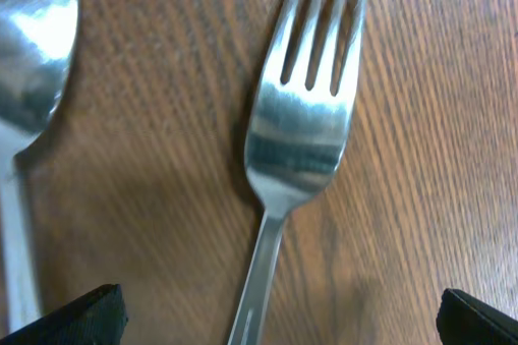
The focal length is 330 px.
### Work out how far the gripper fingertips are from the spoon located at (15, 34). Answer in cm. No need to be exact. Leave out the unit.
10

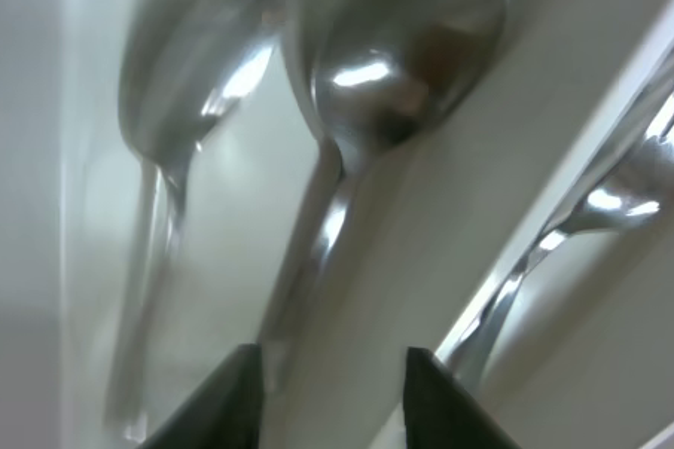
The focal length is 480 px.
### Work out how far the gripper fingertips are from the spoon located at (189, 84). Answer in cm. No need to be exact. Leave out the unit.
8

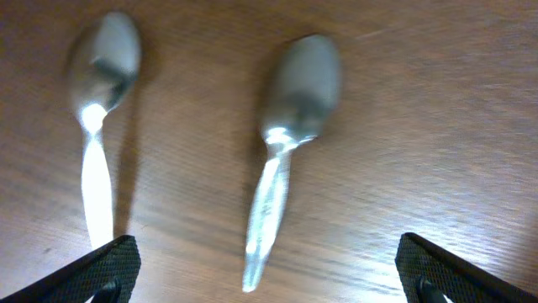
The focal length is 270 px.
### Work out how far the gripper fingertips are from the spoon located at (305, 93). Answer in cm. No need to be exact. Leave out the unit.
6

